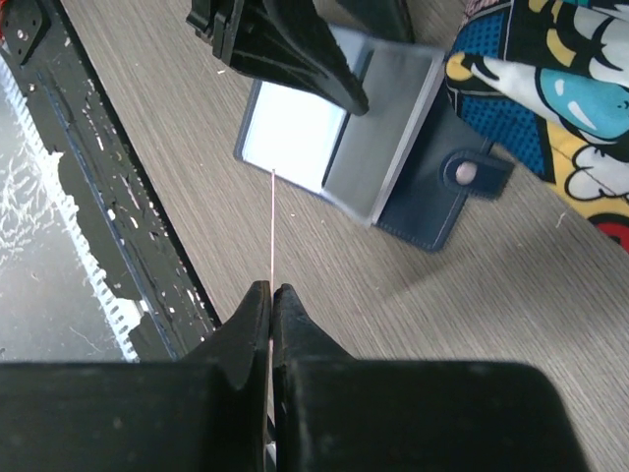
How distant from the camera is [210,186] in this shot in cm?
33.1

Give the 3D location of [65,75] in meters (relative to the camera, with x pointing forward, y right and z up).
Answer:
(0.409, -0.252, 0.163)

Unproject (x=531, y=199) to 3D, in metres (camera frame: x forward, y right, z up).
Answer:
(0.228, 0.111, 0.019)

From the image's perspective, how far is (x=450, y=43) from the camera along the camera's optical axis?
238mm

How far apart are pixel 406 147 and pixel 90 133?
1.062 ft

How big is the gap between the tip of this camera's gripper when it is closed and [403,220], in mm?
132

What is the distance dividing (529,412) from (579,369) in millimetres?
233

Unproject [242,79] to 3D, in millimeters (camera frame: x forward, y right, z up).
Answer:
(307, -53, 114)

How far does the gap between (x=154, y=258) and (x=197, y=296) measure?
5.8cm

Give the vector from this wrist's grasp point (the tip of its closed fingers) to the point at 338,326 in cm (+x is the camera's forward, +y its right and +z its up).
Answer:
(14.1, 3.1, -4.2)

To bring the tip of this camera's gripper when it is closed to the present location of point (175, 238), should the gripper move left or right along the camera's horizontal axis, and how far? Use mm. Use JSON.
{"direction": "left", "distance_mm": 105}

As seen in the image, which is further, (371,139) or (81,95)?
(81,95)

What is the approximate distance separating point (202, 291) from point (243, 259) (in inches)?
2.19

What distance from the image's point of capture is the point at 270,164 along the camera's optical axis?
295 mm

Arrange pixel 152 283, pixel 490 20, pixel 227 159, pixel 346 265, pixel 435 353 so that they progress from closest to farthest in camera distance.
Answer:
pixel 490 20, pixel 435 353, pixel 346 265, pixel 227 159, pixel 152 283

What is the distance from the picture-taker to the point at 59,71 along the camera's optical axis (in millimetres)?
413

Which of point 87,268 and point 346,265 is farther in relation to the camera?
point 87,268

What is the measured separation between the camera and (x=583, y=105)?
181 millimetres

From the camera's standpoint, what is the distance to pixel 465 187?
242 millimetres

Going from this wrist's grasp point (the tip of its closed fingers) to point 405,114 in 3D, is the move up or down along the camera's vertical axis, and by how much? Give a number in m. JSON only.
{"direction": "up", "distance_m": 0.081}

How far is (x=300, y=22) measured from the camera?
0.171m

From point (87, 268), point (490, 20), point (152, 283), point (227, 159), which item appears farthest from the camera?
point (87, 268)

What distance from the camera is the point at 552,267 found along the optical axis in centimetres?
22.7

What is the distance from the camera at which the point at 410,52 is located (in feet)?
0.732

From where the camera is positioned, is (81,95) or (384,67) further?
(81,95)

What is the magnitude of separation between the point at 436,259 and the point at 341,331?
0.081 metres

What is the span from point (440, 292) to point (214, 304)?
180 mm
